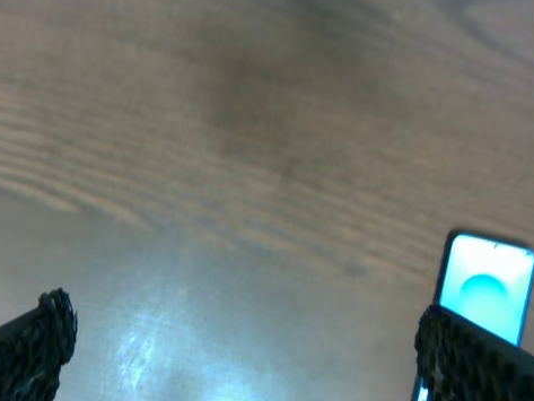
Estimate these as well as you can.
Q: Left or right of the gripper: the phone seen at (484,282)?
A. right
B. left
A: A. right
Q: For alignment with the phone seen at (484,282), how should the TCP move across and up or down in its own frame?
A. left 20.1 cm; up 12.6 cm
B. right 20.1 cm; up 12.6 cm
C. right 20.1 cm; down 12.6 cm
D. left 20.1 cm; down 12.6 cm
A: C. right 20.1 cm; down 12.6 cm
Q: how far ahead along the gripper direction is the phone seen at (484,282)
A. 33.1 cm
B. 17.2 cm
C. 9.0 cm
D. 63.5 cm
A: B. 17.2 cm
